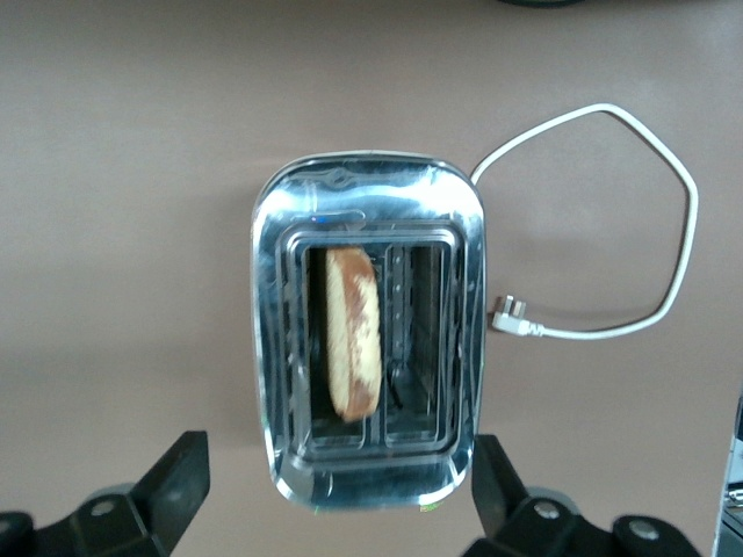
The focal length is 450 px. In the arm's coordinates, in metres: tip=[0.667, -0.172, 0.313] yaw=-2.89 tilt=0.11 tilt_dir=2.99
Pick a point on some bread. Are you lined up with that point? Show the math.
Bread: at (354, 353)
Spot straight below the gripper: (336, 353)
Offset right in the image ≈ 0.010 m
Offset up in the image ≈ 0.006 m
Image right, in the arm's axes = (cos(yaw), sin(yaw)) = (cos(-2.89), sin(-2.89)) = (-0.969, -0.249)
Image up, in the arm's axes = (-sin(yaw), cos(yaw)) = (0.249, -0.969)
Move = offset right × image right + offset up × image up = 0.010 × (-0.969, -0.249) + 0.006 × (0.249, -0.969) = (-0.008, -0.008) m
Goal = tip + move = (0.667, -0.172) + (-0.008, -0.008) = (0.659, -0.180) m
Distance to move = √((-0.008)² + (-0.008)²) = 0.011 m
Lined up (within 0.02 m)? 0.011 < 0.02, so yes
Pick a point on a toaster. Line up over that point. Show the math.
Toaster: at (406, 208)
Spot straight below the gripper: (336, 353)
Offset right in the image ≈ 0.048 m
Offset up in the image ≈ 0.085 m
Image right, in the arm's axes = (cos(yaw), sin(yaw)) = (cos(-2.89), sin(-2.89)) = (-0.969, -0.249)
Image up, in the arm's axes = (-sin(yaw), cos(yaw)) = (0.249, -0.969)
Move = offset right × image right + offset up × image up = 0.048 × (-0.969, -0.249) + 0.085 × (0.249, -0.969) = (-0.025, -0.094) m
Goal = tip + move = (0.667, -0.172) + (-0.025, -0.094) = (0.642, -0.266) m
Distance to move = √((-0.025)² + (-0.094)²) = 0.097 m
Lined up before the move (within 0.02 m)? 0.097 ≥ 0.02, so no
